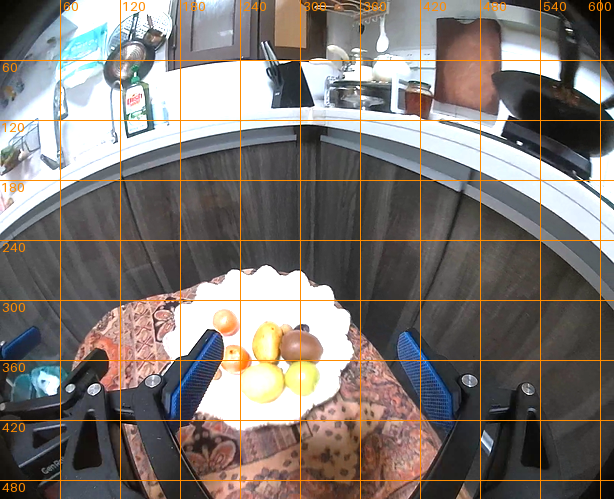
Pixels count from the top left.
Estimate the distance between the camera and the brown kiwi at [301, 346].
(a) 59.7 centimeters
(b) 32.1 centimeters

b

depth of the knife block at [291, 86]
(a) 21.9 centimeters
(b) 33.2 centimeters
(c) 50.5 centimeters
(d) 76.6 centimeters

d

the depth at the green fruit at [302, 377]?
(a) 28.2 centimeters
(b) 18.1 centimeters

a

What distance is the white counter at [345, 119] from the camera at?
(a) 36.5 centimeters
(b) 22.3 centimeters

a

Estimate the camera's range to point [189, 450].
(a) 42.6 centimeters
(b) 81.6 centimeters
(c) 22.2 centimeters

c

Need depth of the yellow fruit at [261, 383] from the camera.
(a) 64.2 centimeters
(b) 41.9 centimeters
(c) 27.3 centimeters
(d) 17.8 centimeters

c

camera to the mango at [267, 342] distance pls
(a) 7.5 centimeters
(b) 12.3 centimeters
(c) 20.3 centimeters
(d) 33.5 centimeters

d

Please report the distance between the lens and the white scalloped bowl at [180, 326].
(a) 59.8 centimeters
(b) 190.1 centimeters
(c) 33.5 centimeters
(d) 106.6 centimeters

c

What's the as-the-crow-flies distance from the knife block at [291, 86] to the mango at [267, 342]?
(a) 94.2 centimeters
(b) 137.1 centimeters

a

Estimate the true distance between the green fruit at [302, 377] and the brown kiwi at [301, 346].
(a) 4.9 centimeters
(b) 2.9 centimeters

a

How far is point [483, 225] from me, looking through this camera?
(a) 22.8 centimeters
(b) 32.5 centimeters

a

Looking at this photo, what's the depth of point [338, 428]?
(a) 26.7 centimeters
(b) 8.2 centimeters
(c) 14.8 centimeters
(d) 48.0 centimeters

a

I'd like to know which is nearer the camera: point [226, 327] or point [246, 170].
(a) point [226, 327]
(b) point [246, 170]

a

